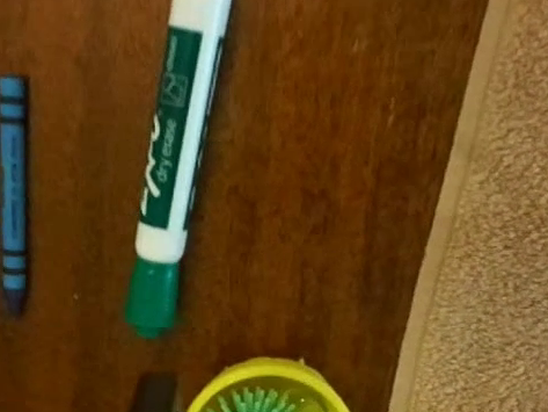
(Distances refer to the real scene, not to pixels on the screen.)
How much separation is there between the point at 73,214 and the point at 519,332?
0.539 ft

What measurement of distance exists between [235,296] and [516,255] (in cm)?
9.9

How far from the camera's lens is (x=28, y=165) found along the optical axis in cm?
29.8

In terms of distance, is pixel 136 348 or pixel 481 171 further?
pixel 136 348

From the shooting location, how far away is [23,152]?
0.294 meters

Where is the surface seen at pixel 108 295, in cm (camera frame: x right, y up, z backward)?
(-6.1, -3.3, -30.8)

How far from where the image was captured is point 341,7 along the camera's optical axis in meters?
0.287

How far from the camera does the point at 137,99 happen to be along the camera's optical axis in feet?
0.964

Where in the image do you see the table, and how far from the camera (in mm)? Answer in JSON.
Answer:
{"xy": [341, 154], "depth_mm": 296}

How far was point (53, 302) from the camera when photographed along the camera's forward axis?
30.9 cm

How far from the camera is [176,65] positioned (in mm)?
275

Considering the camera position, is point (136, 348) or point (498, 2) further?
point (136, 348)

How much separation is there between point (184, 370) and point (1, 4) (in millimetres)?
143

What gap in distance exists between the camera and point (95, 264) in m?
0.305

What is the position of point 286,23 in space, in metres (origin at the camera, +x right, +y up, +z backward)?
(0.004, 0.060, -0.288)

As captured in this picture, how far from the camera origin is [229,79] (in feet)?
0.958

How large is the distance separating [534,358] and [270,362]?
95mm
